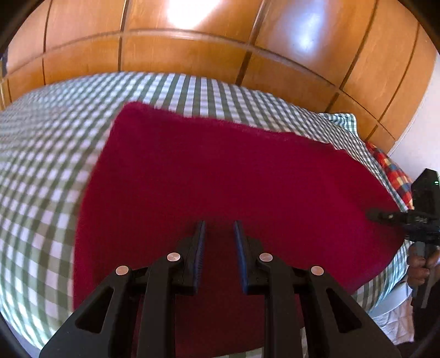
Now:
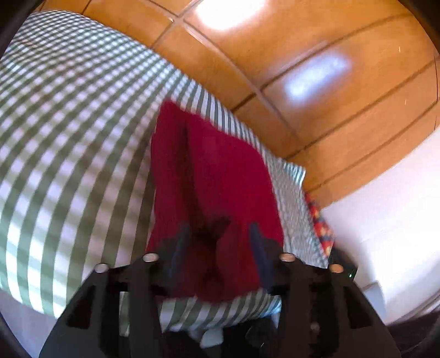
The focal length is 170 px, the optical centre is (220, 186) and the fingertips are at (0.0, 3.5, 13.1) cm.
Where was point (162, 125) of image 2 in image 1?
[120, 135]
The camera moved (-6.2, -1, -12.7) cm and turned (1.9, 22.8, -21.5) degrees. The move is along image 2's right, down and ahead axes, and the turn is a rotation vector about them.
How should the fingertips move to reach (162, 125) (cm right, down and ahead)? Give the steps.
Match in image 1: (120, 135)
Lens distortion: too large to triangulate
Depth by eye ≈ 23.2 cm
Right of the camera ≈ -8.6 cm
Down from the camera ≈ -9.2 cm
Offset = (right, down, depth) − fingertips = (-8.6, -9.2, 23.2) − (0.0, 3.5, 13.1) = (-8.6, -12.7, 10.1) cm
Between the fingers? no
